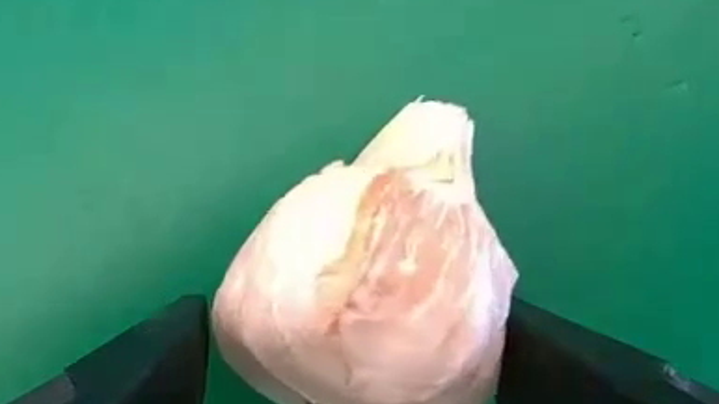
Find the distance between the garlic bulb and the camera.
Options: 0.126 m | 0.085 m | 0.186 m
0.085 m

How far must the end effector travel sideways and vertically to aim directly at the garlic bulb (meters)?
Right: 0.000 m, then up: 0.018 m

